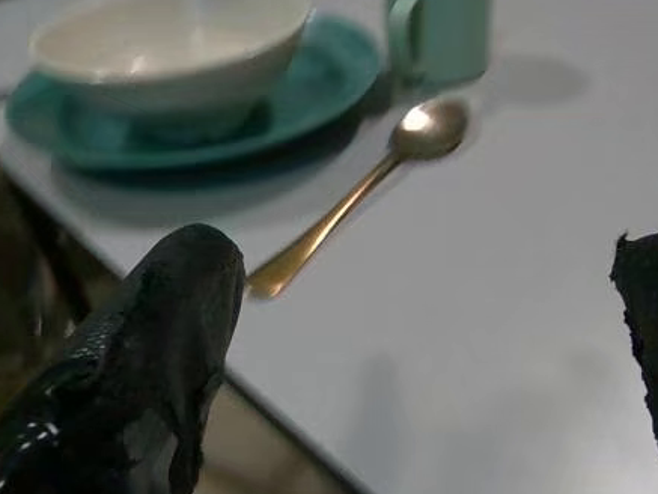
[INFO] distance camera to point (428, 405): 24.1 cm
[INFO] the spoon at pixel (359, 189) distance from lens: 34.7 cm
[INFO] farther from camera (point (437, 431) vs point (514, 232)): Point (514, 232)
[INFO] deeper object, point (217, 94) vs point (131, 282): Point (217, 94)
[INFO] which nearer point (527, 318) vs point (496, 451): Point (496, 451)
